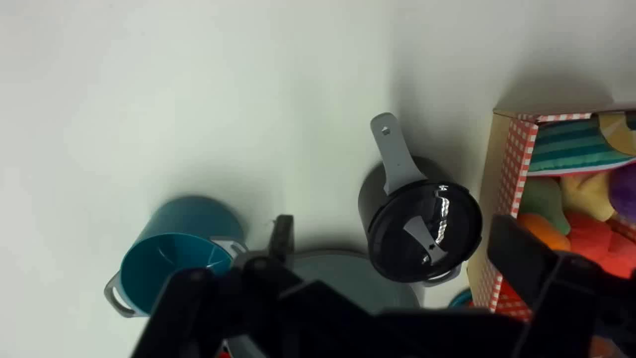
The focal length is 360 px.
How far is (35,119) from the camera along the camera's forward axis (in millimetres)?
357

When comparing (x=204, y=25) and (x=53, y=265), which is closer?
(x=204, y=25)

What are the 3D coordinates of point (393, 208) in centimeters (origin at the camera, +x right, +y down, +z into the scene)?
(7.0, 2.7, 34.4)

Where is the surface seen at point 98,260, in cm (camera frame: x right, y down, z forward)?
(-26.5, 9.7, 43.8)

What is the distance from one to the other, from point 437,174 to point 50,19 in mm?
393

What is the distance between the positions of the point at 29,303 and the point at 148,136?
286 mm

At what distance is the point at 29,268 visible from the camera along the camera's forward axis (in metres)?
0.435

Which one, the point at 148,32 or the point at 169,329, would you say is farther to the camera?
the point at 148,32

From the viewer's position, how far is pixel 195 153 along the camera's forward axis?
15.23 inches

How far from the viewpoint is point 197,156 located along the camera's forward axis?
1.273 feet

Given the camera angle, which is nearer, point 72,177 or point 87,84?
point 87,84

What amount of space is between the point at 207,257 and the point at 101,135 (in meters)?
0.180

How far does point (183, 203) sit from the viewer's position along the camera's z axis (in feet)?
1.286

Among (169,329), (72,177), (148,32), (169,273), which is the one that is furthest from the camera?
(169,273)

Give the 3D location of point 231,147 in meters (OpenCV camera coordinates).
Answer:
(-0.093, -0.035, 0.387)

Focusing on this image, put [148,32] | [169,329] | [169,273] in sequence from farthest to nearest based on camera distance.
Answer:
[169,273] → [148,32] → [169,329]

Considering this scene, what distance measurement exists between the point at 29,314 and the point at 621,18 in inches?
29.76

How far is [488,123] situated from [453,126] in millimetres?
39

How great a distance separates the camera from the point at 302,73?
0.359m

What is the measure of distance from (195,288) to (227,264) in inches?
14.12

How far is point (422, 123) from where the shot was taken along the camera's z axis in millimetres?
393

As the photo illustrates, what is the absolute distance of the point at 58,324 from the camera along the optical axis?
0.477m

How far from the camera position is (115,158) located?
0.382m
